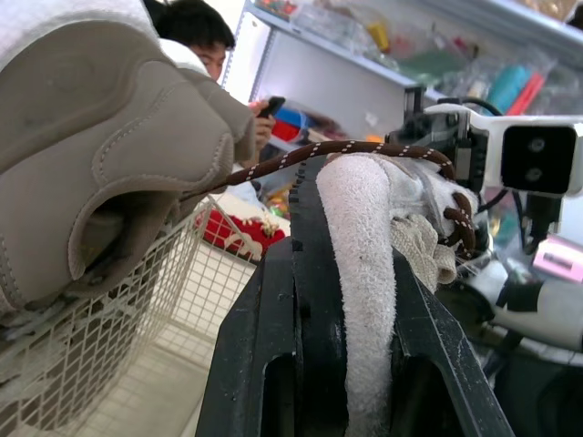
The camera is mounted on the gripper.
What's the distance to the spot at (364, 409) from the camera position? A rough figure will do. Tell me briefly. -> The camera is separated from the spot at (364, 409) by 6 cm.
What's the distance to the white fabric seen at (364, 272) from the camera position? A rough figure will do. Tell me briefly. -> The camera is separated from the white fabric seen at (364, 272) by 6 cm.
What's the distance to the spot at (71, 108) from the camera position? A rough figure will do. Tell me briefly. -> The camera is separated from the spot at (71, 108) by 12 cm.
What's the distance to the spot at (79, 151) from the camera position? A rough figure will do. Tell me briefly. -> The camera is separated from the spot at (79, 151) by 11 cm.
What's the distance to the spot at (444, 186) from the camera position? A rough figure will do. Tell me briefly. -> The camera is separated from the spot at (444, 186) by 12 cm.
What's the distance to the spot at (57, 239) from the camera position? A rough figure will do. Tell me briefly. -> The camera is separated from the spot at (57, 239) by 12 cm.
